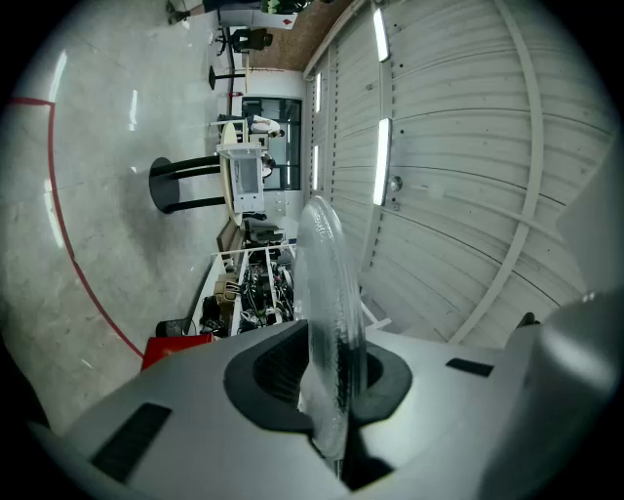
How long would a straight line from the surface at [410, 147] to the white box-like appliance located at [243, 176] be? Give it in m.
approximately 2.36 meters
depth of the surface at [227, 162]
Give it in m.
approximately 1.02 meters
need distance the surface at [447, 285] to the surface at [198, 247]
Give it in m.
approximately 3.71 meters
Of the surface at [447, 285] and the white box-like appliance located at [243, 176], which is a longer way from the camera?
the surface at [447, 285]
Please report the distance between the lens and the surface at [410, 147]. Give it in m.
approximately 1.71 meters
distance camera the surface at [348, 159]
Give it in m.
approximately 3.23 meters
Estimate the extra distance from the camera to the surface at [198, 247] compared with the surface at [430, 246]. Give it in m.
approximately 0.31 meters
